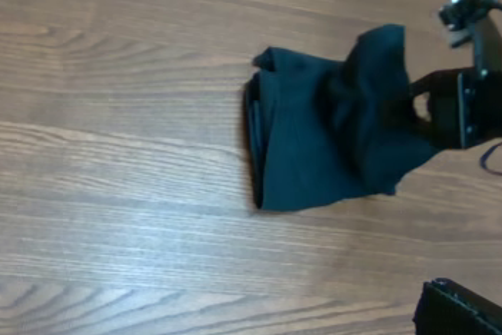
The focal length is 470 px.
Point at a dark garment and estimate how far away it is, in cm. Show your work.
Pixel: (335, 148)
Edge pixels: (250, 137), (411, 105)
Apparent size = sqrt((411 - 250)^2 + (137 - 105)^2) = 164 px
True size ≈ 17.3 cm
Depth = focal length * true size / apparent size = 470 * 17.3 / 164 = 49.6 cm
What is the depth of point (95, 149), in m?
0.505
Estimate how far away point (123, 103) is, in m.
0.531
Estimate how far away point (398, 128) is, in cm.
47.0
